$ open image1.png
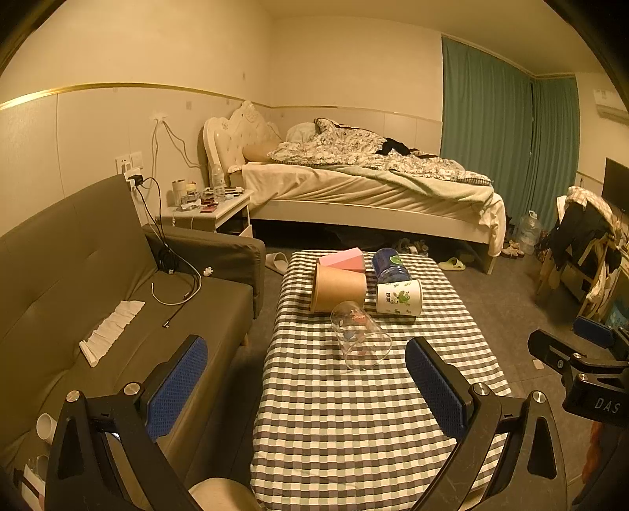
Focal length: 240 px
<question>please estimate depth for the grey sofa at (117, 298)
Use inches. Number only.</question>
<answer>27.2</answer>
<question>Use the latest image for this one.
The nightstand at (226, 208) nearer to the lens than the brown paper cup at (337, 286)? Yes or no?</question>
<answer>No</answer>
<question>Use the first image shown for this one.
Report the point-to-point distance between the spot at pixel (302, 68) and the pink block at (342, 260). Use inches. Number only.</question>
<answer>111.7</answer>
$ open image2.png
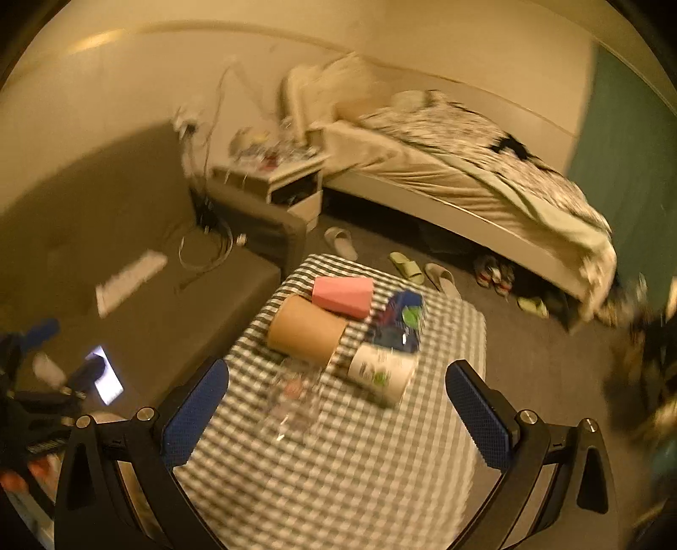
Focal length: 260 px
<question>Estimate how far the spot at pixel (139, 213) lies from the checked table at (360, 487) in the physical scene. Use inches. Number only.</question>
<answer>38.7</answer>
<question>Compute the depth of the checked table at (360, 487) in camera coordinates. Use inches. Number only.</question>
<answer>9.7</answer>
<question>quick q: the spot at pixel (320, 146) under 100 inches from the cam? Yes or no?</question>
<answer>Yes</answer>
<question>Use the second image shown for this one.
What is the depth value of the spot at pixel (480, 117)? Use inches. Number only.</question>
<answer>53.7</answer>
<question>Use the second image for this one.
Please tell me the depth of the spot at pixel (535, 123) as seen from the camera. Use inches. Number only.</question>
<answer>62.3</answer>
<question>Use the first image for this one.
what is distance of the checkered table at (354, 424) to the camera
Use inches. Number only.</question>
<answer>10.0</answer>
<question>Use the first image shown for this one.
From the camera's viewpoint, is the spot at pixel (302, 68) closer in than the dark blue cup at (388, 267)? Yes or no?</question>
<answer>No</answer>
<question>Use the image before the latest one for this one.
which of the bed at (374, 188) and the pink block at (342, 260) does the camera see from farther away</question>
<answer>bed</answer>
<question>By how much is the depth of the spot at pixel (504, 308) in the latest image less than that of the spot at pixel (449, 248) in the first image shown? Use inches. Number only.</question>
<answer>17.3</answer>
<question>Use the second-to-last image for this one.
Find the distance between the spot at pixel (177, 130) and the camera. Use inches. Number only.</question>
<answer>41.8</answer>
